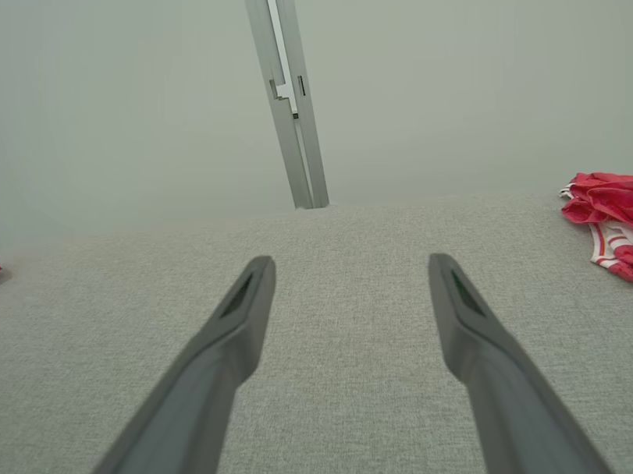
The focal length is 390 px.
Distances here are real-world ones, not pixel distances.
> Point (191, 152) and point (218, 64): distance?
That's roughly 19.0 centimetres.
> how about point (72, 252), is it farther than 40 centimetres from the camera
Yes
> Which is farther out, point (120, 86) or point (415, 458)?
Point (120, 86) is the farther one.
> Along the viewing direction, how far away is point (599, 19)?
About 58.5 centimetres.
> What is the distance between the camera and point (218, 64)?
72.2 centimetres from the camera.
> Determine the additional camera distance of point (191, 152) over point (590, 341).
Looks like 58.3 centimetres.
